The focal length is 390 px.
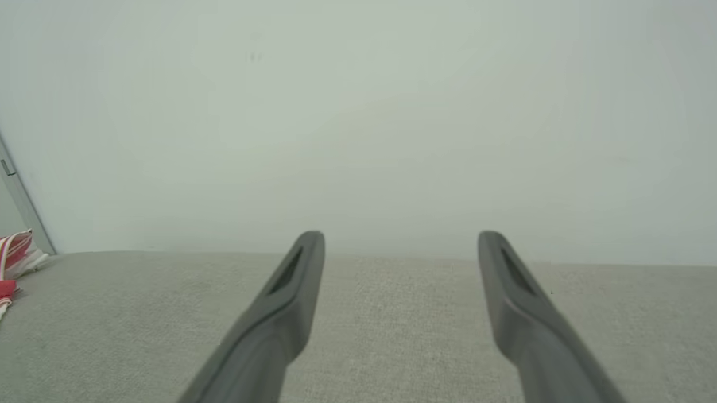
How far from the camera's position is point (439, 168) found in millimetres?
610

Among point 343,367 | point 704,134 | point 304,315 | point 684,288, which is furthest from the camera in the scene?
point 704,134

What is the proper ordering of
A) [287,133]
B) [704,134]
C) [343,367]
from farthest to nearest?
[287,133] → [704,134] → [343,367]

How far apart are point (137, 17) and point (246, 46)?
0.202m

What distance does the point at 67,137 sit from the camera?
2.701 feet

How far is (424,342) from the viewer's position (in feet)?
1.017

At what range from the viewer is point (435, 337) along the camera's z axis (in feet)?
1.030

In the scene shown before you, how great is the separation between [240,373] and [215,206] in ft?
2.455

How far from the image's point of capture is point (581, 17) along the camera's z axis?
480 millimetres

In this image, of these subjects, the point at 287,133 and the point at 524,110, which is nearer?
the point at 524,110

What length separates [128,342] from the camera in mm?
368

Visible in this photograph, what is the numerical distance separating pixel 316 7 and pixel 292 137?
0.662ft

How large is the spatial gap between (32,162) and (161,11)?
0.499 m

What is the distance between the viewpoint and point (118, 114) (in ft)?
2.504

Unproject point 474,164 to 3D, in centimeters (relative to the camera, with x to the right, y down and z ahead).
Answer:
(17.9, -5.7, 59.0)

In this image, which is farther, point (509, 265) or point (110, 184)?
point (110, 184)

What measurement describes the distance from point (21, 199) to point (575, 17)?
114.4 centimetres

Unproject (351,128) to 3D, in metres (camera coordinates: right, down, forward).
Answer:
(-0.010, -0.117, 0.631)

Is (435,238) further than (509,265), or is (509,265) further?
(435,238)

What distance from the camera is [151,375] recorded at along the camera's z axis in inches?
12.64

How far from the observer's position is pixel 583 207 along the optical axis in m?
0.560

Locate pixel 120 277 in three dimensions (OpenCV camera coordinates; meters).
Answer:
(-0.309, 0.099, 0.522)

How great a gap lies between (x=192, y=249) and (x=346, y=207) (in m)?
0.369
